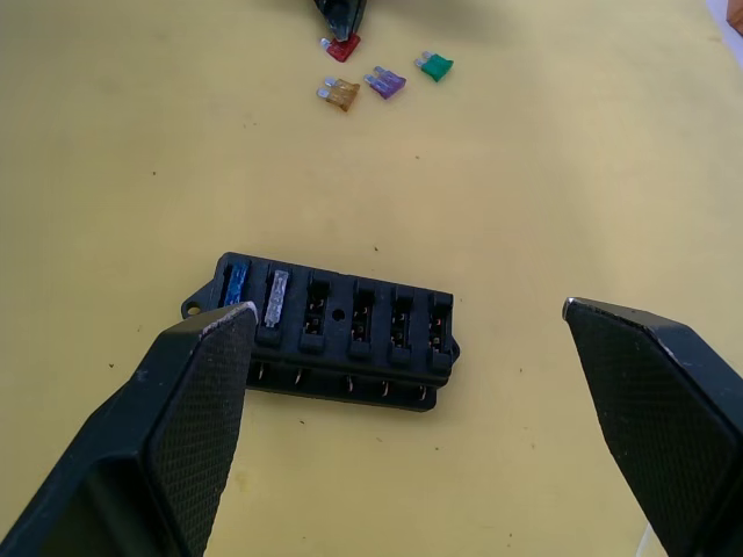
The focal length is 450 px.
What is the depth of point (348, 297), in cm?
17.4
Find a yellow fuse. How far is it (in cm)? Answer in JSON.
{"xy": [341, 92], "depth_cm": 23.8}
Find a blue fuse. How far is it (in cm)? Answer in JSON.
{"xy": [388, 81], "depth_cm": 24.9}
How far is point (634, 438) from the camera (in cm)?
7.8
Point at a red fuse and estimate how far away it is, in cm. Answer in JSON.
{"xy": [339, 49], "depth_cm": 24.9}
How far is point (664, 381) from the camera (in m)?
0.069
